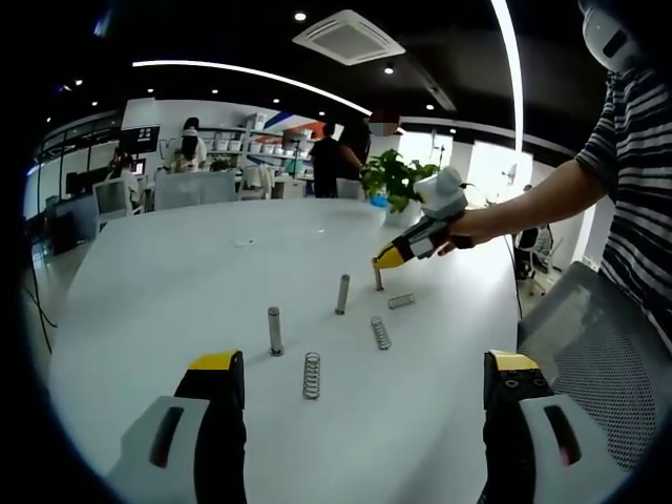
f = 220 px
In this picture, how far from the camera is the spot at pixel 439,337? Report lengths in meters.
0.279m
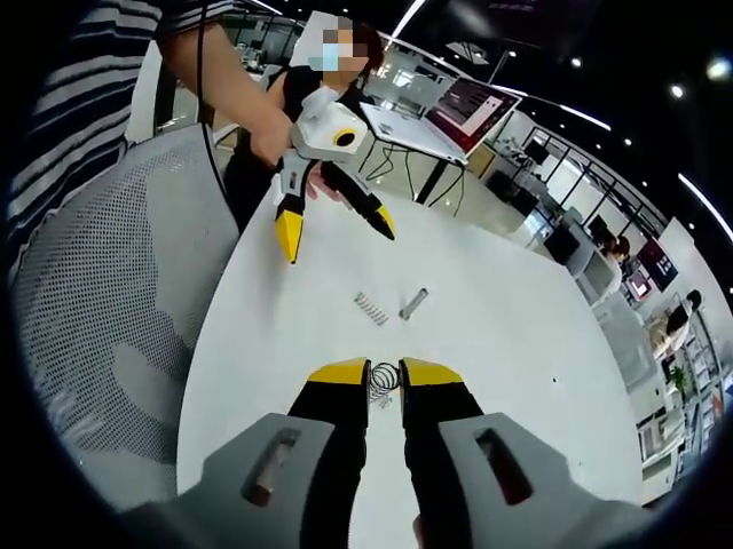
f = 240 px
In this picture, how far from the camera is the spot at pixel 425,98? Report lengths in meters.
3.998m
